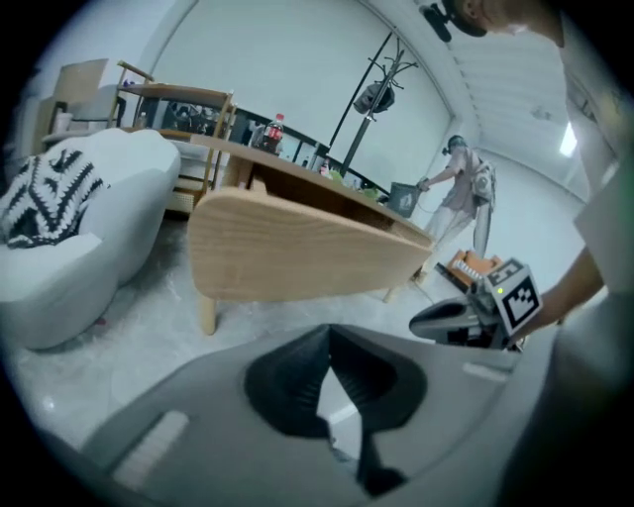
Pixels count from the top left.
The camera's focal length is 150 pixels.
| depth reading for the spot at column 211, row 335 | 30.4 cm. |
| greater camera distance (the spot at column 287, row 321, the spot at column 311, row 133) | The spot at column 311, row 133. |
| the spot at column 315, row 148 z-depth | 128.6 cm. |
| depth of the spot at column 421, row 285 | 127.6 cm. |
